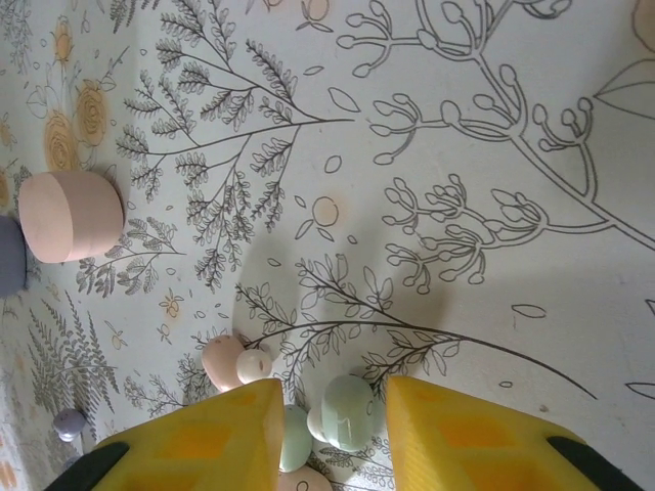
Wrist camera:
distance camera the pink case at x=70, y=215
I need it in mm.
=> 161 millimeters
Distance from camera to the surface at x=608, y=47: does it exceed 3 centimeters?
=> yes
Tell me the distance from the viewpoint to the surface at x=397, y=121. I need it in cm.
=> 9.9 centimeters
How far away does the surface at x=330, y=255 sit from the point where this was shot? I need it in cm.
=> 11.9 centimeters
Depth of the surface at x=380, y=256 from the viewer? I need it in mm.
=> 109 millimeters
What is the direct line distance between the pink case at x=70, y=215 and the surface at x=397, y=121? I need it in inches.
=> 5.5 inches
